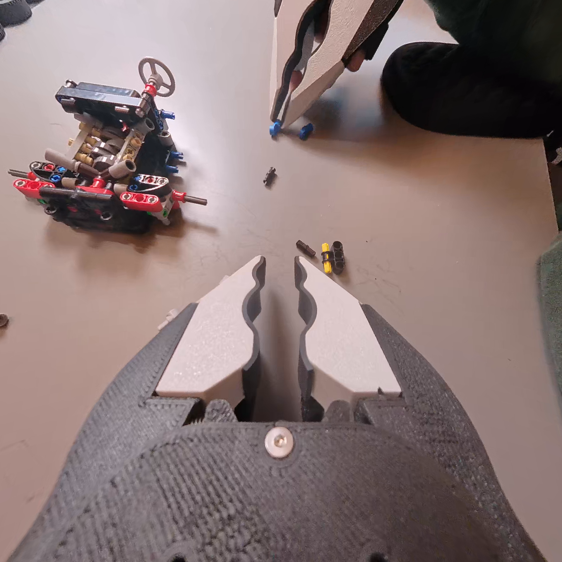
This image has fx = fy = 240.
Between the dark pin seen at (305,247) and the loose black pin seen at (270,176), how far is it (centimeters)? 7.3
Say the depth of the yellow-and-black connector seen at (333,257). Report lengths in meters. 0.170
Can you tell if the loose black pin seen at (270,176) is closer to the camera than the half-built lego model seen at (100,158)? No.
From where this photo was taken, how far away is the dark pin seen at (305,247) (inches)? 6.8
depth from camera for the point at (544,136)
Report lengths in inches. 10.3
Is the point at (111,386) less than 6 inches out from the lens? Yes.
